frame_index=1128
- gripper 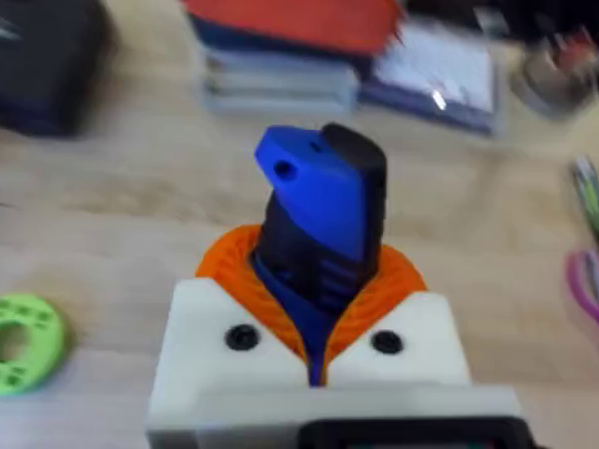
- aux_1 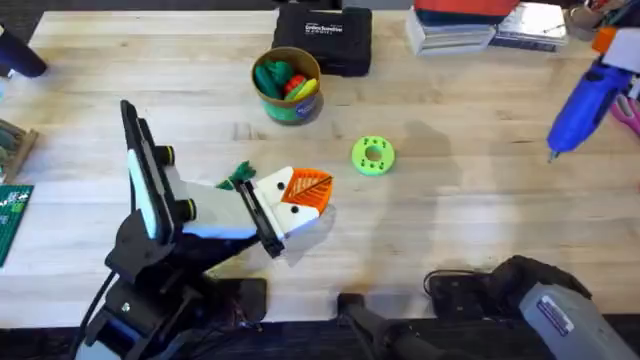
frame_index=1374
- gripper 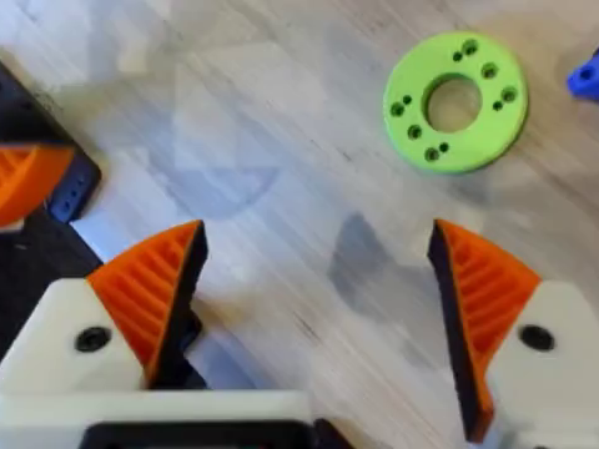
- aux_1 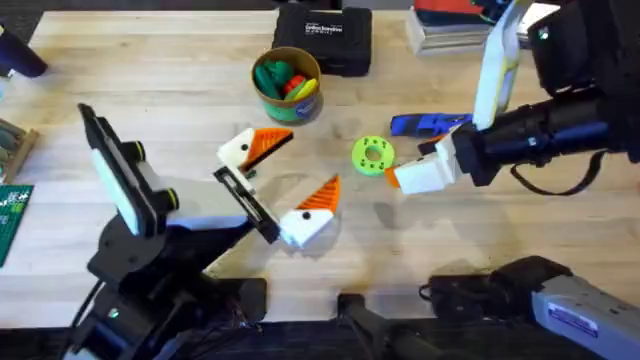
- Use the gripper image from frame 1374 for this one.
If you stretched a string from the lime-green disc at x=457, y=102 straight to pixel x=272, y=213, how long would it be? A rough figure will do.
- 163 mm
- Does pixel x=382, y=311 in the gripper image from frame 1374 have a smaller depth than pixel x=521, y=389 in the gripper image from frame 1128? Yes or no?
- yes
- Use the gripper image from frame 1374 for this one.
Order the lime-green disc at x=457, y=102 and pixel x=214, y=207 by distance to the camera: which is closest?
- the lime-green disc at x=457, y=102
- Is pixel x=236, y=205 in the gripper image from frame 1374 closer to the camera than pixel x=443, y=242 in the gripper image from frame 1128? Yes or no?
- yes
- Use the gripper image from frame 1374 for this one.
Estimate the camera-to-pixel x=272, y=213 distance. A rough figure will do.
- 372 mm
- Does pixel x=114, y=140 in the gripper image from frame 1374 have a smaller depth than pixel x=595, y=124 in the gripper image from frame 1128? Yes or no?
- yes
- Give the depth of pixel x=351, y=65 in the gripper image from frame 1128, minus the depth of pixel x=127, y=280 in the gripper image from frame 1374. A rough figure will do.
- 383 mm
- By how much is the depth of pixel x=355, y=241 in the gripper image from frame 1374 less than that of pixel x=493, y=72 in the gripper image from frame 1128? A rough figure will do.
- 250 mm
